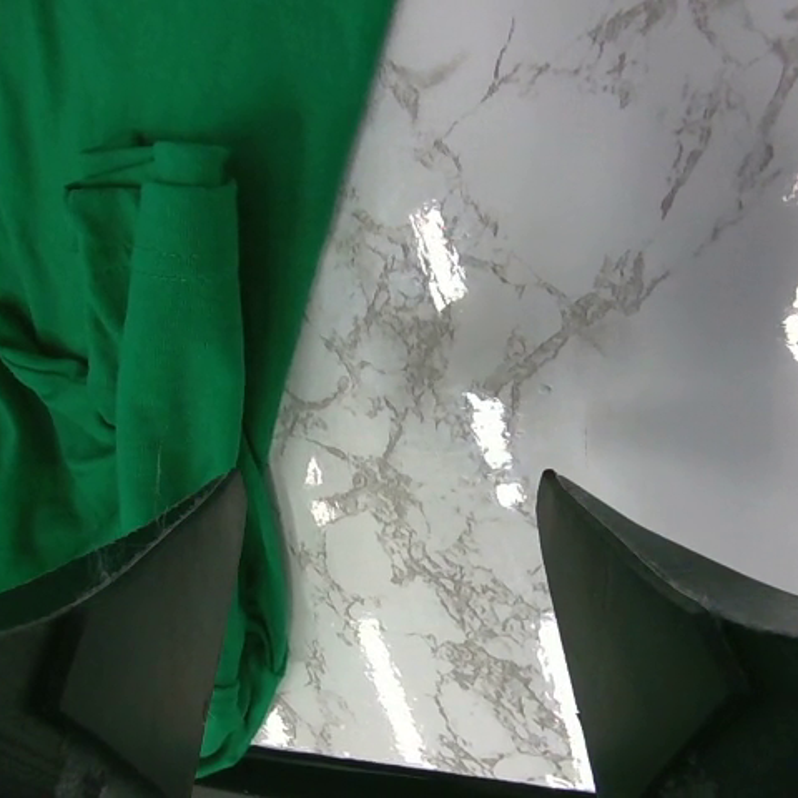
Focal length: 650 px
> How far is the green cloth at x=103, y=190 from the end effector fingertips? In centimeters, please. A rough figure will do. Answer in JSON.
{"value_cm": 11}
